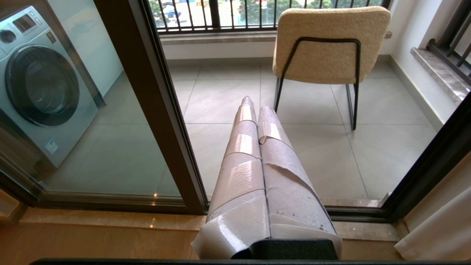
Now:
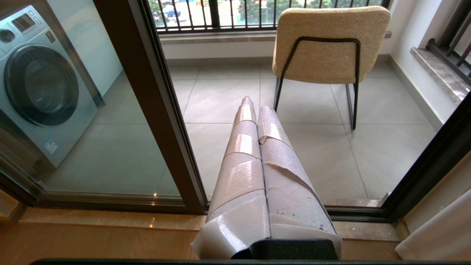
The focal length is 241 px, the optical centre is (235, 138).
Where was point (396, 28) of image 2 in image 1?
[397, 28]
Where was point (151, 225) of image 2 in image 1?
[151, 225]
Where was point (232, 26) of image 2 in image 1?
[233, 27]
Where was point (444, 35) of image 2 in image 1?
[444, 35]
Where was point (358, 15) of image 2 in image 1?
[358, 15]
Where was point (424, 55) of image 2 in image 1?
[424, 55]
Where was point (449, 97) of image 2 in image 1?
[450, 97]
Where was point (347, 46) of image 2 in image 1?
[347, 46]
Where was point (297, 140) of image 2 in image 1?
[297, 140]
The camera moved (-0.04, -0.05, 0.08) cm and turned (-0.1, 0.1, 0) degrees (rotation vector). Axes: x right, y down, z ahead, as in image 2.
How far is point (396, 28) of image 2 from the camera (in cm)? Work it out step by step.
Match in image 1: (397, 28)
Lens distortion: small
With the camera's turn undone = (397, 28) rotated by (0.1, -0.1, 0) degrees = (397, 28)
Shift in x = 397 - 396 = 1 px, too small to triangulate
Depth ~ 199.3 cm
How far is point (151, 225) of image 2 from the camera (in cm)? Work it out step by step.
Match in image 1: (151, 225)
Lens distortion: small
With the camera's turn undone = (151, 225) rotated by (0.1, -0.1, 0) degrees = (151, 225)
Shift in x = 151 - 151 = 0 px, too small to triangulate
Depth ~ 121.4 cm
